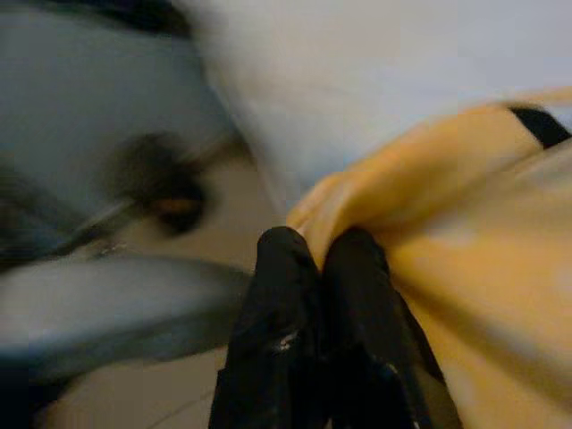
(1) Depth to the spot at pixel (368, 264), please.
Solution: 7 centimetres
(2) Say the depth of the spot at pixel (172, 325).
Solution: 30 centimetres
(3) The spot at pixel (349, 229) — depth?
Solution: 8 centimetres
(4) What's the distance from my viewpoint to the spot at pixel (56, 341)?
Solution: 26 centimetres
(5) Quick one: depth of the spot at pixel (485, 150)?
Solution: 9 centimetres
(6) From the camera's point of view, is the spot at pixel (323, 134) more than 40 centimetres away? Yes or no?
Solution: no
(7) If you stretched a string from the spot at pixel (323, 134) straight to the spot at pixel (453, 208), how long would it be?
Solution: 22 centimetres
